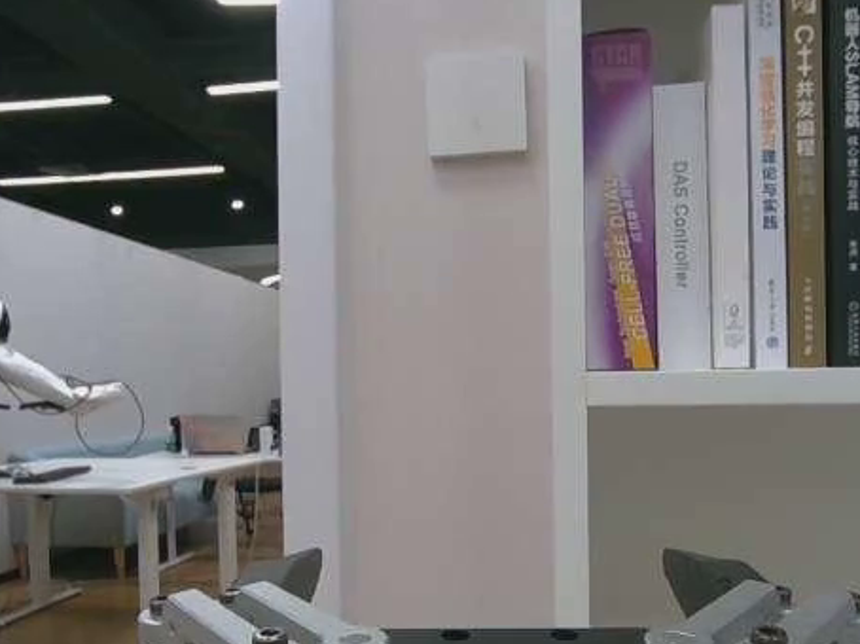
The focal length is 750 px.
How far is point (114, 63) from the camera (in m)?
5.386
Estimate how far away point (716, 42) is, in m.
0.423
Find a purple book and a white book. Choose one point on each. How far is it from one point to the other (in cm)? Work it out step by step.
Purple book: at (618, 160), depth: about 44.0 cm
White book: at (682, 173), depth: about 43.3 cm
Offset in the image plane: about 3.7 cm
Depth offset = 44.0 - 43.3 = 0.7 cm
Straight-line distance = sqrt(offset in the image plane^2 + depth offset^2) = sqrt(3.7^2 + 0.7^2) = 3.8 cm
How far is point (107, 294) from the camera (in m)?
4.825
